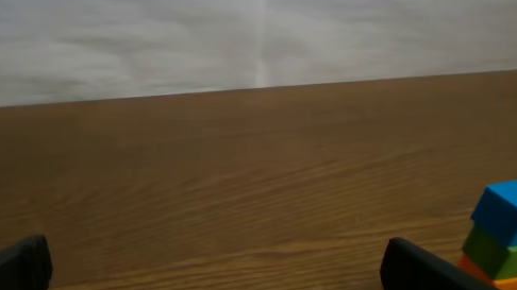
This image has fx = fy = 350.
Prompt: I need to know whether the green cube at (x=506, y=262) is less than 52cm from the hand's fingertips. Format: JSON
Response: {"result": true}

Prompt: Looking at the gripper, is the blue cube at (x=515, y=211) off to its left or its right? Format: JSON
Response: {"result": "right"}

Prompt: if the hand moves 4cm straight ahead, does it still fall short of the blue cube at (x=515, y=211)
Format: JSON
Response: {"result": true}

